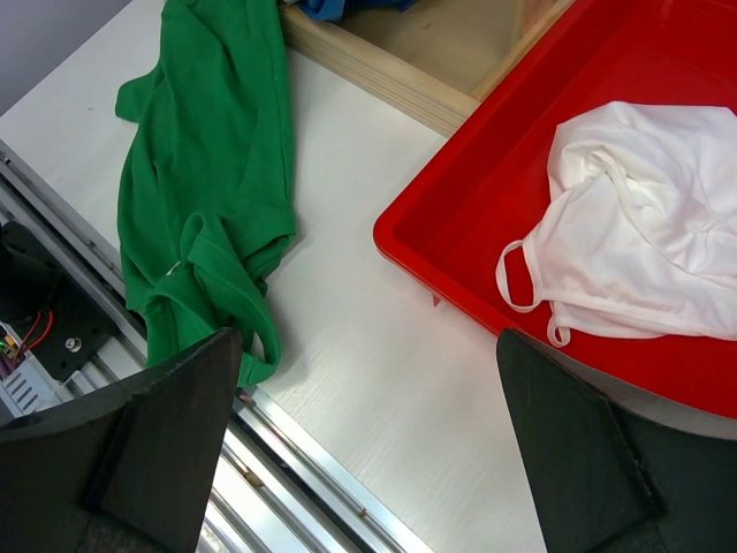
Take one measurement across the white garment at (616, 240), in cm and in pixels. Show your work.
Actual size ≈ 19.0 cm
Endpoints: (616, 103), (616, 336)
Size in the image = 336 - 103 = 233 px
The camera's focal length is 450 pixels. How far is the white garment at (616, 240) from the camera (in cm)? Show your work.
Depth = focal length * actual size / size in the image = 450 * 19.0 / 233 = 36.7 cm
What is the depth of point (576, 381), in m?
0.10
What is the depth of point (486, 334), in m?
0.37
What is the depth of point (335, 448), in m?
0.35
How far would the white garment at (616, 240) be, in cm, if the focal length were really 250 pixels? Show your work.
Depth = focal length * actual size / size in the image = 250 * 19.0 / 233 = 20.4 cm
